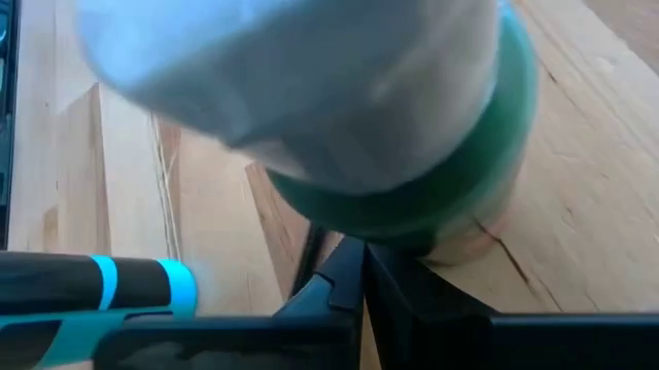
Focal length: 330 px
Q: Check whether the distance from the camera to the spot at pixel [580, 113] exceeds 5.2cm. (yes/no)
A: yes
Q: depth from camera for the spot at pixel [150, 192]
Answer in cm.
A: 16.4cm
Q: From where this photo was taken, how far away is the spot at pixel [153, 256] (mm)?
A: 153mm
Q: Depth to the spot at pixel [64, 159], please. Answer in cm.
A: 20.5cm
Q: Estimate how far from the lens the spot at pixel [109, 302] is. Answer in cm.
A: 10.4cm
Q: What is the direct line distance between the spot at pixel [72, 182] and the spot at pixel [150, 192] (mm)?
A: 71mm
